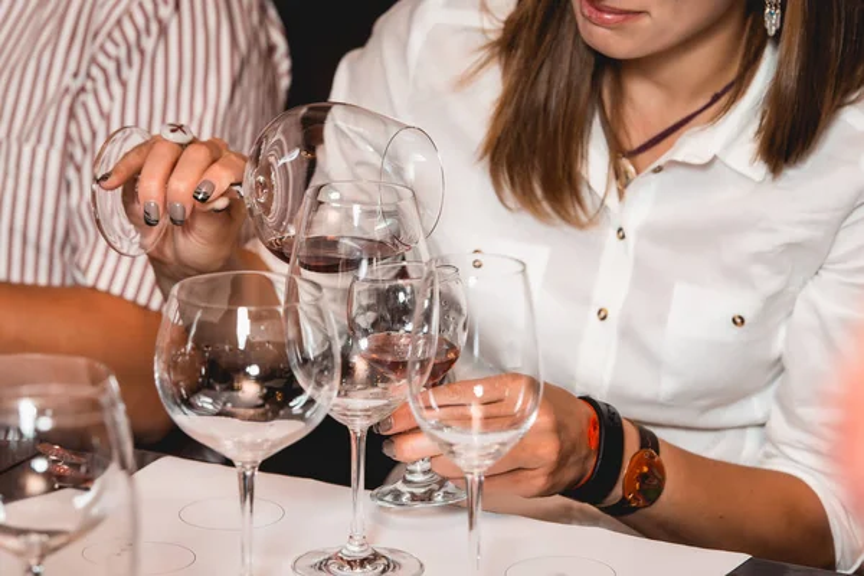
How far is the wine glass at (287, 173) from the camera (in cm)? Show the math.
Edge pixels: (92, 208), (440, 164)
Actual size ~ 22.8 cm
Apparent size = sqrt((440 - 92)**2 + (208 - 164)**2) = 351 px
Focal length ~ 2260 px
Distance from the camera = focal length * actual size / apparent size = 2260 * 22.8 / 351 = 146.8 cm
